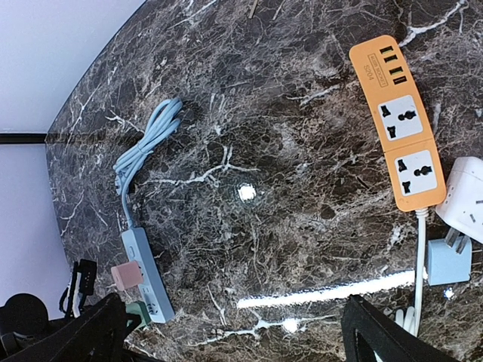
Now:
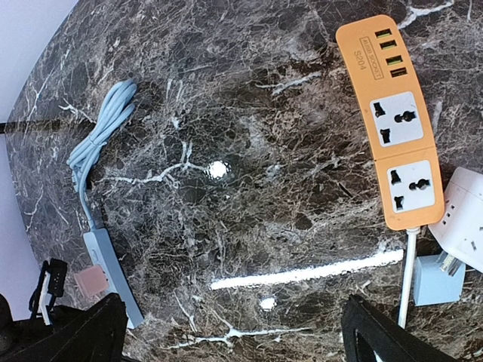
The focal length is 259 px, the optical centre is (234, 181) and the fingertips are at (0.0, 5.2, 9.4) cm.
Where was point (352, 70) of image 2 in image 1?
[362, 81]
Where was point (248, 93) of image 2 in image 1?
[280, 104]
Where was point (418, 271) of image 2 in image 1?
[429, 252]
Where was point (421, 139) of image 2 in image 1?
[421, 133]
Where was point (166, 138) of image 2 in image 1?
[209, 143]
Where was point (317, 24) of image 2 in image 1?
[335, 46]
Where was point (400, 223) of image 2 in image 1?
[409, 205]
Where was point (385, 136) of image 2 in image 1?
[391, 132]
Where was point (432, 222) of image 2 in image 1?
[436, 203]
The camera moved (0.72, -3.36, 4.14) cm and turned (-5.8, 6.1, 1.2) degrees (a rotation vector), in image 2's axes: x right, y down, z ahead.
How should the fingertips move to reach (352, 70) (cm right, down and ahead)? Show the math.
Match in image 1: (362, 81)
Lens distortion: too large to triangulate
Estimated depth ≈ 16.1 cm
Right of the camera ≈ 8.4 cm
Down from the camera ≈ -8.0 cm
Offset = (right, down, depth) - fingertips = (8.4, -8.0, 16.1) - (0.0, 5.2, 9.4) = (8.4, -13.2, 6.7) cm
Between the fingers? no
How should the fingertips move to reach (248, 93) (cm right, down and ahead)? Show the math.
Match in image 1: (280, 104)
Lens distortion: small
Without the rotation = (280, 104) rotated by (5.8, -6.1, -1.2) degrees = (251, 75)
Shift in y = 75 - 93 = -18 px
Pixels from centre = 75 - 181 = -106 px
Depth = (focal length · move down - pixels from centre · move ahead) / shift = (259 · (-3.36) - (-106) · 4.14) / (-18) = (-870.24 - (-438.84)) / (-18) = -431.4 / (-18) = 24.0 cm
Right of the camera ≈ 1.4 cm
Down from the camera ≈ -8.4 cm
Offset = (right, down, depth) - fingertips = (1.4, -8.4, 24.0) - (0.0, 5.2, 9.4) = (1.4, -13.6, 14.6) cm
Between the fingers? no
